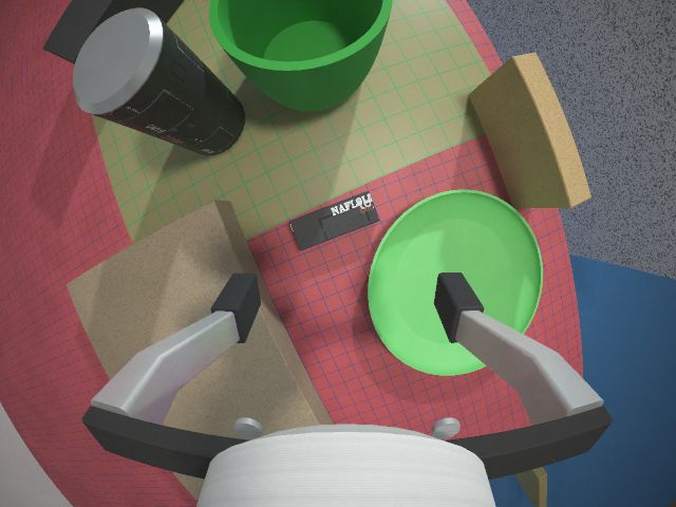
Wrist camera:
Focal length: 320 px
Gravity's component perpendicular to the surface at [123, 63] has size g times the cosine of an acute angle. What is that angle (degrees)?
About 0 deg
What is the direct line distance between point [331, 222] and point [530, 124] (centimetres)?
About 14.8 cm
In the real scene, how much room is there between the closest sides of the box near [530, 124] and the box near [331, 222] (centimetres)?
About 10.8 cm
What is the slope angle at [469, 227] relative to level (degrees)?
About 0 deg
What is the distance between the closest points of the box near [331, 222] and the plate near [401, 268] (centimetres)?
About 0.8 cm
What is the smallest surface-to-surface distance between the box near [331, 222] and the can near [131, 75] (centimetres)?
About 7.4 cm
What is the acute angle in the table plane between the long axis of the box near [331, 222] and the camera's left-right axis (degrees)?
About 21 deg
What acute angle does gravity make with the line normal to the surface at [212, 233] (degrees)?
About 0 deg
